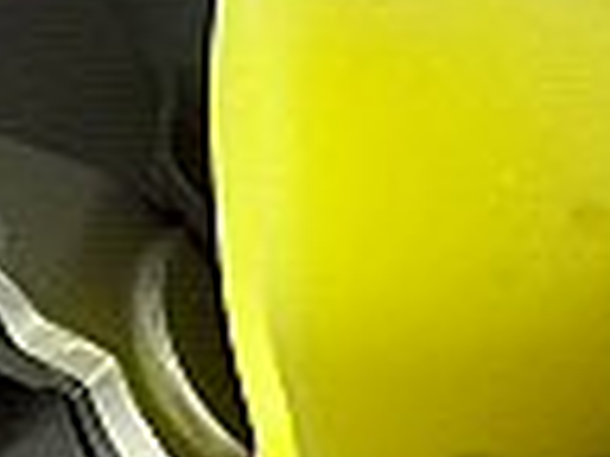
Operator: Compute the depth of the spot at pixel <117, 193> in camera coordinates. A rough figure will do.
Robot: The spot at pixel <117, 193> has a depth from the camera of 8 inches.
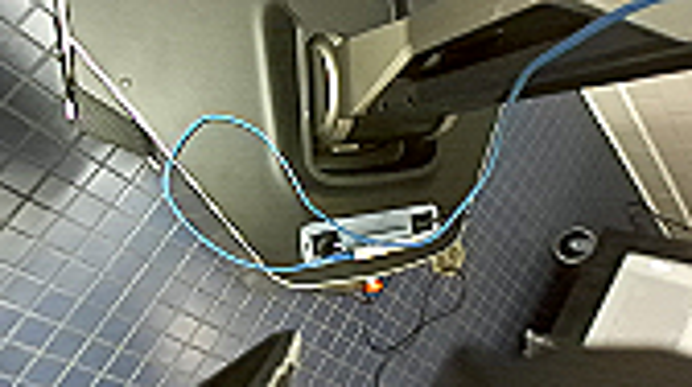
Operator: Compute the depth of the spot at pixel <183, 84> in camera coordinates. A rough figure will do.
Robot: The spot at pixel <183, 84> has a depth from the camera of 15 inches.
